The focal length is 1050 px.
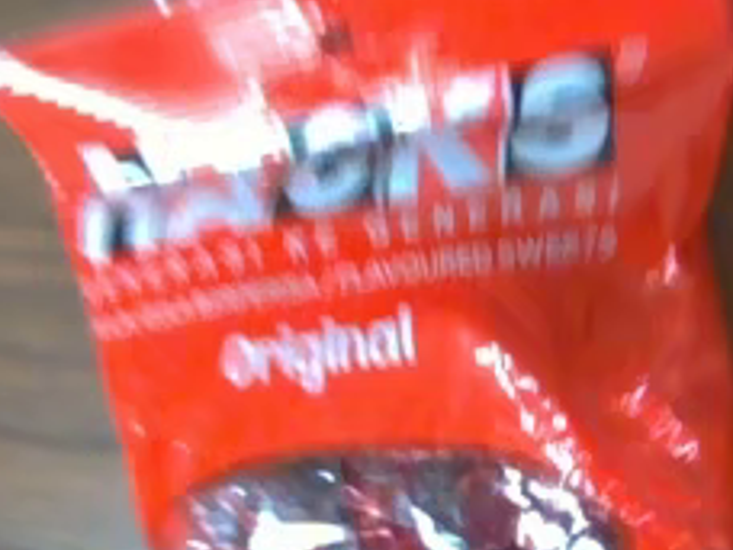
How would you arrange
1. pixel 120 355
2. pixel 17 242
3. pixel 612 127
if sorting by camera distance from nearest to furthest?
pixel 612 127 < pixel 120 355 < pixel 17 242

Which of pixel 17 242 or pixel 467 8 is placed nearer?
pixel 467 8

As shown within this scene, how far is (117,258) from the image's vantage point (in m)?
0.17

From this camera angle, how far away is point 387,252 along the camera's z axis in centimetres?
15.0

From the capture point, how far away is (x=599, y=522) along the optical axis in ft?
0.45

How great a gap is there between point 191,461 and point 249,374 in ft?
0.06

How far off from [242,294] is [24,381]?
7.4 centimetres

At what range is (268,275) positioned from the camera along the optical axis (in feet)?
0.52

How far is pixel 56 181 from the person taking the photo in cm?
18.3

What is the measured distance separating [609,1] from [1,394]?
0.14 meters

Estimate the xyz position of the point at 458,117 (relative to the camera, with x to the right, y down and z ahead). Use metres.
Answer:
(0.014, -0.022, 0.151)

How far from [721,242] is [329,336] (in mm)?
62

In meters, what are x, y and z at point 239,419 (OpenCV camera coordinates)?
(-0.018, 0.022, 0.158)

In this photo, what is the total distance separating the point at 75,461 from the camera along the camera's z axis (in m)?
0.21

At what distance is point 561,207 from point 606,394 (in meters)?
0.03

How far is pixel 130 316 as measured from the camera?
0.562 ft

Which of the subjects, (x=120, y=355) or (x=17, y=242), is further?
(x=17, y=242)

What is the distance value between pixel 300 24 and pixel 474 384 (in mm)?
61

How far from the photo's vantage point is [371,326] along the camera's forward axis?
5.84 inches

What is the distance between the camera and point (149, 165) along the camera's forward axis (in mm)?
173

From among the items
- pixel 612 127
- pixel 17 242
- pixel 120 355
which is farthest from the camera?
pixel 17 242

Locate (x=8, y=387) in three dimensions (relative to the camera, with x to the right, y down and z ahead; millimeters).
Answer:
(-70, 23, 214)
